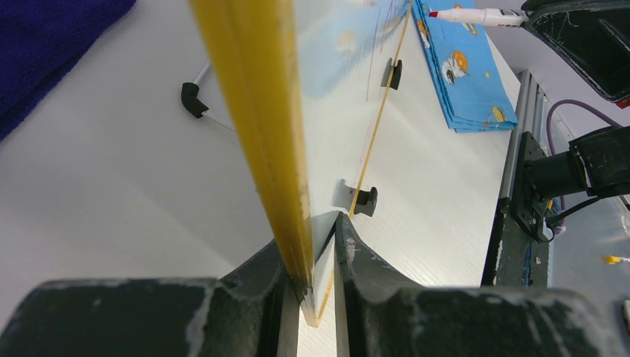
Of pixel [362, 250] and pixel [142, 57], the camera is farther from pixel [142, 57].
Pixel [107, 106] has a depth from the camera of 0.198 metres.
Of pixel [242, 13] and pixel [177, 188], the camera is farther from pixel [177, 188].
